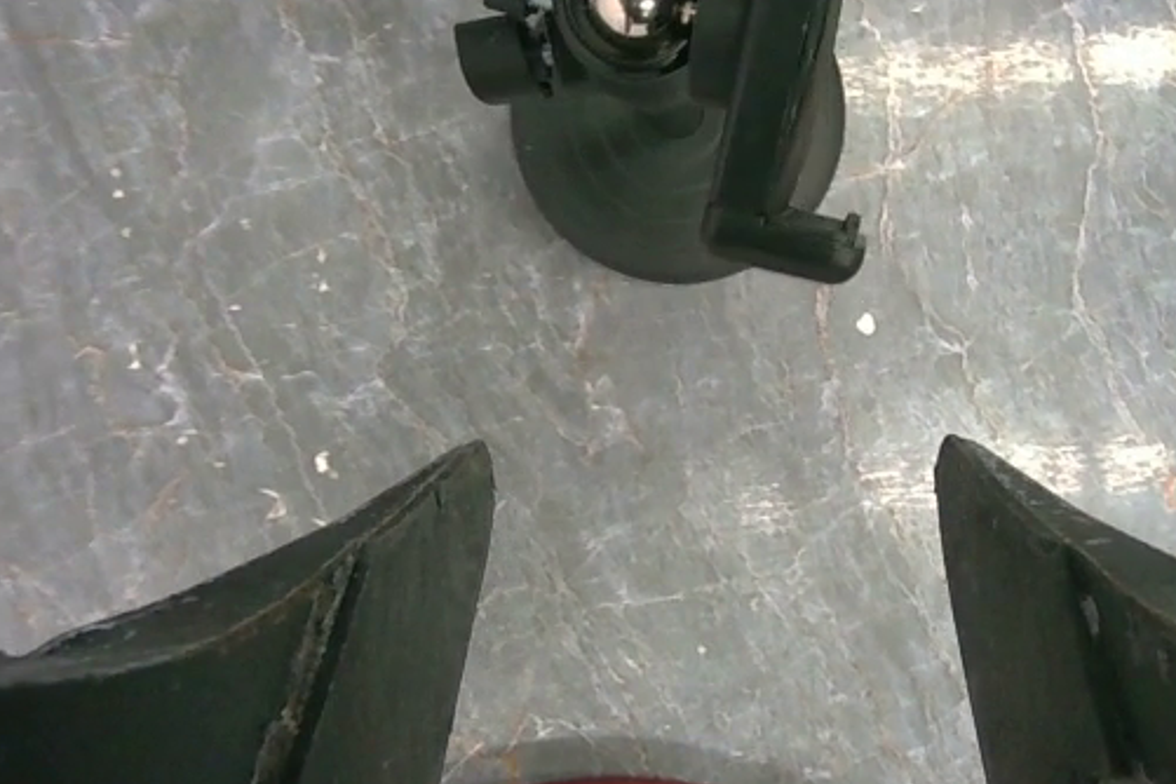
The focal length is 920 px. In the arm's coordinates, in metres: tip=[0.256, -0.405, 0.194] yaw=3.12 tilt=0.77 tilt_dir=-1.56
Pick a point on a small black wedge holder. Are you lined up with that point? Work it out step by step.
Small black wedge holder: at (663, 71)
Spot straight below the gripper: (735, 339)
Offset right in the picture: about -0.009 m
Offset up in the picture: about 0.065 m
Picture right, in the arm's axes = (cos(yaw), sin(yaw)) = (cos(3.12), sin(3.12)) = (-1.000, 0.022)
Picture up, in the arm's axes = (-sin(yaw), cos(yaw)) = (-0.022, -1.000)
Move = offset right * picture right + offset up * picture up = -0.009 * (-1.000, 0.022) + 0.065 * (-0.022, -1.000) = (0.008, -0.065) m
Goal = tip + move = (0.256, -0.405) + (0.008, -0.065) = (0.264, -0.470) m
Distance to move = sqrt(0.008^2 + (-0.065)^2) = 0.065 m
Lined up (within 0.02 m)? 0.065 >= 0.02, so no
